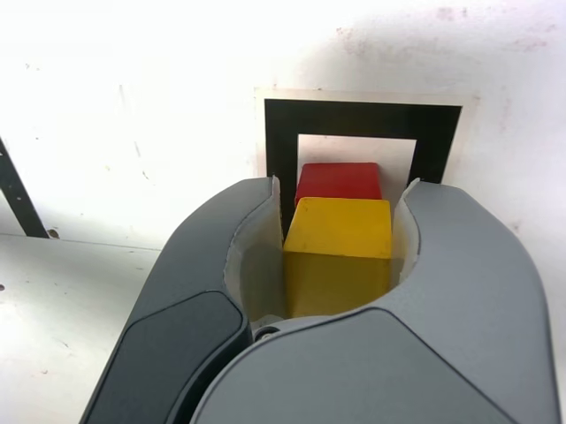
From the camera's point of view, is point <36, 291> more than 600 millimeters away? (Y/N)

N

how far away is point <539, 17> from the camera in this shot

143 millimeters

Please identify which of point <122, 41> and point <40, 320> is nearest the camera.

point <122, 41>

